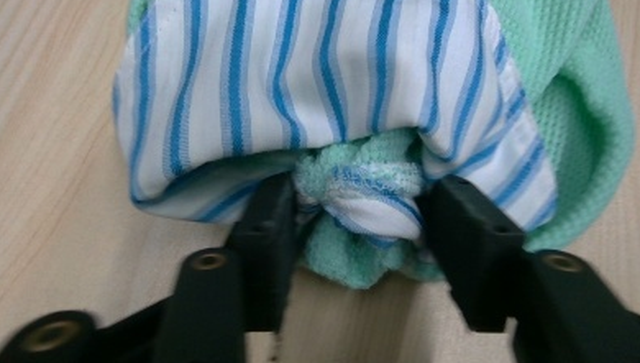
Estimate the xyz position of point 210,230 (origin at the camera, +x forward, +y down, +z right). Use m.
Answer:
(0.112, 0.015, -0.034)

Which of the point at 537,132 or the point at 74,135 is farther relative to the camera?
the point at 74,135

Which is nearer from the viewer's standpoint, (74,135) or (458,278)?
(458,278)

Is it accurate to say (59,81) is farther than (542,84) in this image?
Yes

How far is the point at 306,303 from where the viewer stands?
108 mm

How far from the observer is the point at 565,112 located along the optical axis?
9.8 centimetres

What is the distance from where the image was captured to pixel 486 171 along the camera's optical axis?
0.087 meters

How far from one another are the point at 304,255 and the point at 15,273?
91 millimetres

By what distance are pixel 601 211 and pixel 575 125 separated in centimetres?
3.4

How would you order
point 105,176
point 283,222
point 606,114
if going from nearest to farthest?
point 283,222, point 606,114, point 105,176

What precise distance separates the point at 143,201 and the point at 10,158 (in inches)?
2.68

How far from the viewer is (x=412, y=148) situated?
83 millimetres

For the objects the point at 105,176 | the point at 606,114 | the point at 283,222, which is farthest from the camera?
the point at 105,176

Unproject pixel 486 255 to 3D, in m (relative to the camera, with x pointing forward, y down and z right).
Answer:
(0.067, 0.014, 0.032)

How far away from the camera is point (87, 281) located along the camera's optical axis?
0.360ft

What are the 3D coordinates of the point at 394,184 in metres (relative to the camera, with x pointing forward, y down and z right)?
(0.081, 0.001, 0.017)

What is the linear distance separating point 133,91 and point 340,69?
4.8 centimetres

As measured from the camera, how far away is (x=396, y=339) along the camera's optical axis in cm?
10.6

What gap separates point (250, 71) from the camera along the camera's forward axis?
0.080 meters

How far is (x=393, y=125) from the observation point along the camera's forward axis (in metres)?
0.076

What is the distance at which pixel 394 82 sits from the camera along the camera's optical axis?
7.3 cm

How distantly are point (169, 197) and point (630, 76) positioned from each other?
16.1 cm

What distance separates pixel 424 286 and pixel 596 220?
0.203ft
